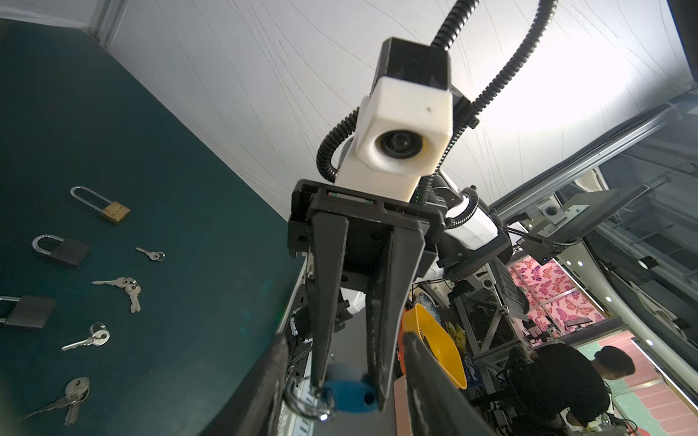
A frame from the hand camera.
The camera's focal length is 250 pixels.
### If the small blue padlock near <347, 385> started tipping sideways toward the silver key near <122, 282>, which side of the small blue padlock near <347, 385>, left or right as the camera sees it, would need a brace?
left

### Using pixel coordinates with the origin at the top-left corner, does the small blue padlock near <347, 385> have a smaller x value than the silver key near <122, 282>?
no

### Starting from the middle of the photo, should the arm slide left or right to touch the brass padlock near <115, 212>?
left

